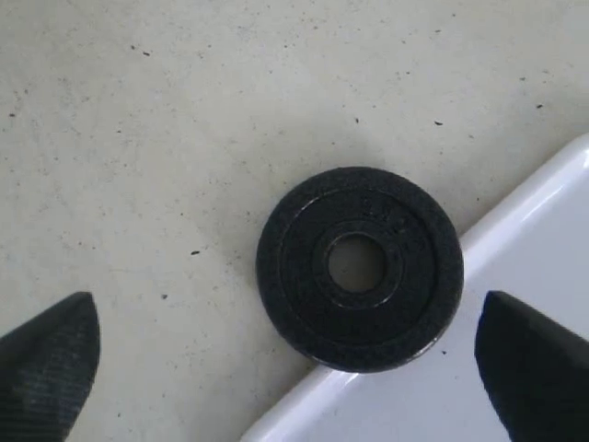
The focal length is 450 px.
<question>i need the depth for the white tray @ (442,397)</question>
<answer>I'd say 21.2 cm.</answer>
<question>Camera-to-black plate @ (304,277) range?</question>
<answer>Roughly 20.4 cm.</answer>
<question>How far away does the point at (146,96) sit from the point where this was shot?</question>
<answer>Roughly 23.3 cm.</answer>
